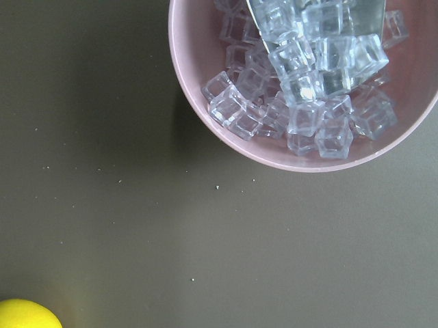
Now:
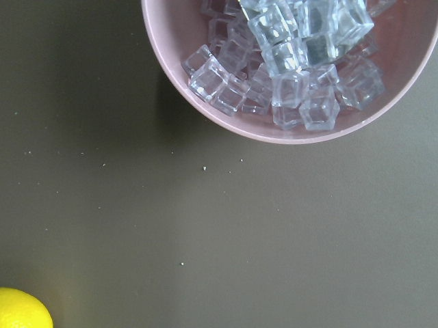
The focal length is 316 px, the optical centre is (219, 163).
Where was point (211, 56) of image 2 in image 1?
[230, 84]
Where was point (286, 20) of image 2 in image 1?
[305, 54]
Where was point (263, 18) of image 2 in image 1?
[283, 51]
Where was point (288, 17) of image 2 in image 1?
[306, 50]
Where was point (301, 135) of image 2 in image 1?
[315, 162]
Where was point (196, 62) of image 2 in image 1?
[215, 88]
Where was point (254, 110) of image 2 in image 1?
[268, 134]
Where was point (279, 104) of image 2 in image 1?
[295, 131]
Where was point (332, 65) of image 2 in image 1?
[347, 96]
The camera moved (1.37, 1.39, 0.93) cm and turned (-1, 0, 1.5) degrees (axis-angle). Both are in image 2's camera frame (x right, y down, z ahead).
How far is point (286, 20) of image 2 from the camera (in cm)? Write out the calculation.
In image 1: (305, 54)
Lens distortion: small
With the camera's turn undone = (305, 54) rotated by (1, 0, -1.5) degrees = (303, 46)
Disparity in y = 46 - 20 = 26 px
Pixels from centre = 46 - 163 = -117 px
Depth = (focal length * move down - pixels from centre * move ahead) / disparity = (316 * 1.39 - (-117) * 0.93) / 26 = (439.24 - (-108.81)) / 26 = 548.05 / 26 = 21.1 cm
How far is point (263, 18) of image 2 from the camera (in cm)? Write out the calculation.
In image 1: (283, 51)
Lens distortion: small
With the camera's turn undone = (283, 51) rotated by (1, 0, -1.5) degrees = (280, 43)
Disparity in y = 43 - 18 = 25 px
Pixels from centre = 43 - 163 = -120 px
Depth = (focal length * move down - pixels from centre * move ahead) / disparity = (316 * 1.39 - (-120) * 0.93) / 25 = (439.24 - (-111.6)) / 25 = 550.84 / 25 = 22.0 cm
